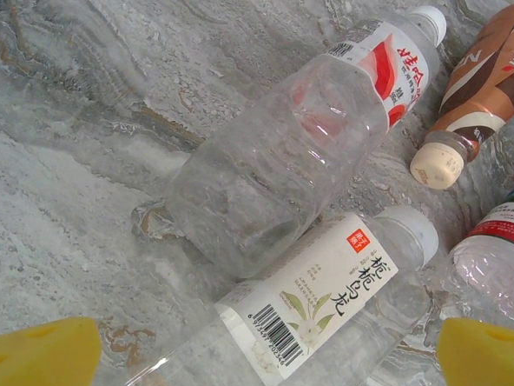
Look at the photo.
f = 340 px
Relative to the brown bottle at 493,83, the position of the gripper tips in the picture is lower.
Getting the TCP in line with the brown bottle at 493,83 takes 16 centimeters right and 5 centimeters up.
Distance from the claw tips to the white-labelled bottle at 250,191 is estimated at 7 centimeters.
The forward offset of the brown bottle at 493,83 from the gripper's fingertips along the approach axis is 18 centimeters.
